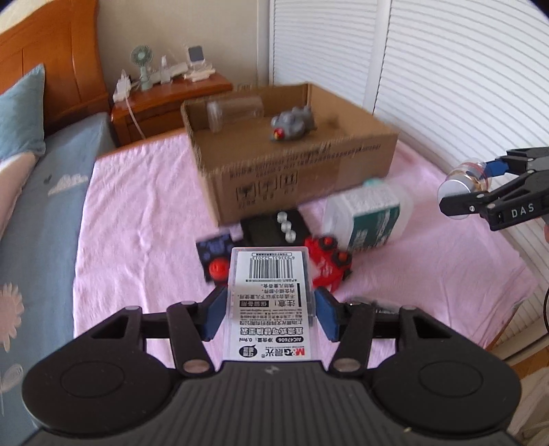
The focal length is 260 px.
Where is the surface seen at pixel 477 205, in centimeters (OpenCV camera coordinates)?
(16.6, -2.0, 15.6)

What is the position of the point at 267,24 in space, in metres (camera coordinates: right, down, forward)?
(-0.023, -1.073, 1.012)

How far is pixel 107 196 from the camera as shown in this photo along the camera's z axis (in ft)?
1.057

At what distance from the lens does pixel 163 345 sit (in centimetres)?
19.4

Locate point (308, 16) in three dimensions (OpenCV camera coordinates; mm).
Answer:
(150, -863, 756)

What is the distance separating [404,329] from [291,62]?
4.095 feet

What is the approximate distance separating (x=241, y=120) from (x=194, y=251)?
28.8 centimetres

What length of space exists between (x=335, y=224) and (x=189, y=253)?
5.97 inches

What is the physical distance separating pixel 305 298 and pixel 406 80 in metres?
0.667

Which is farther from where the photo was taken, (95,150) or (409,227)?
(95,150)

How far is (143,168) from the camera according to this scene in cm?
36.5

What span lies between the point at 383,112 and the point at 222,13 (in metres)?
0.960

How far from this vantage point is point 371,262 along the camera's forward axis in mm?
252

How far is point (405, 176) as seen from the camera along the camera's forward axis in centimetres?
35.4

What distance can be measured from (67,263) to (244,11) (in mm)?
1335

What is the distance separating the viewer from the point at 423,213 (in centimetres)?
30.2

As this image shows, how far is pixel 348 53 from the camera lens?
2.262 ft

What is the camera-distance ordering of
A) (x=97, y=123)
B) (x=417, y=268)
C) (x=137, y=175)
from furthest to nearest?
(x=97, y=123), (x=137, y=175), (x=417, y=268)

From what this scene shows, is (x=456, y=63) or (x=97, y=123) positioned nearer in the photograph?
(x=456, y=63)

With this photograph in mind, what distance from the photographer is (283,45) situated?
1.000 meters

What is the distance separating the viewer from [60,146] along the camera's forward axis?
2.063 feet

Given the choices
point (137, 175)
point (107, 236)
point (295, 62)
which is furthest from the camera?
point (295, 62)

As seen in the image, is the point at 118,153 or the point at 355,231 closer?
the point at 355,231
